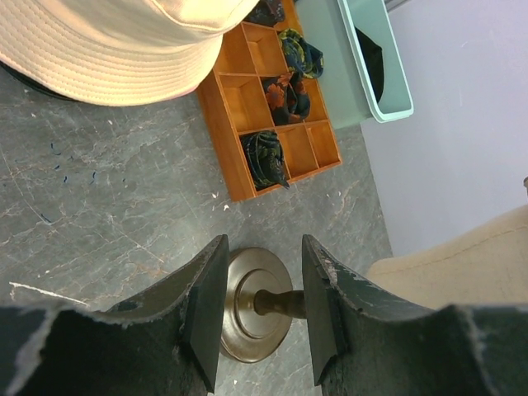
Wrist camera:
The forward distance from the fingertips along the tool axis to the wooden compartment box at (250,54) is 397 mm.
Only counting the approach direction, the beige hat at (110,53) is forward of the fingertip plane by 173 mm.
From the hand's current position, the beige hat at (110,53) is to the left.
